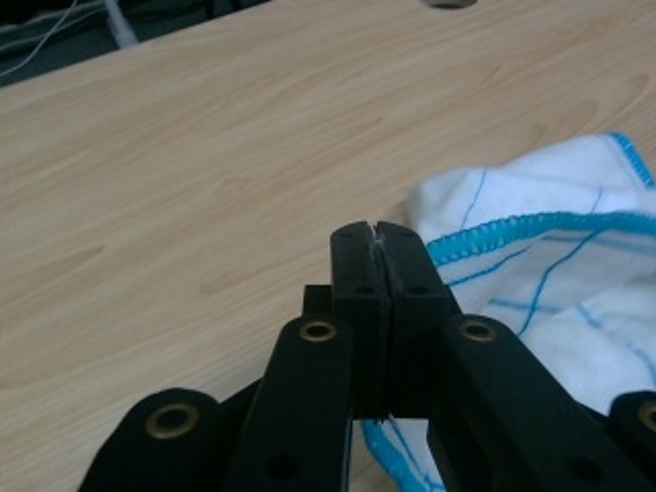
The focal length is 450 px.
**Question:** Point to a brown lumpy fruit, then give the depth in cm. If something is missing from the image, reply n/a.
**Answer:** n/a

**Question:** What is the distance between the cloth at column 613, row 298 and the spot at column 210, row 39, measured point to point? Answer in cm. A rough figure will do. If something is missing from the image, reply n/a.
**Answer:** 33

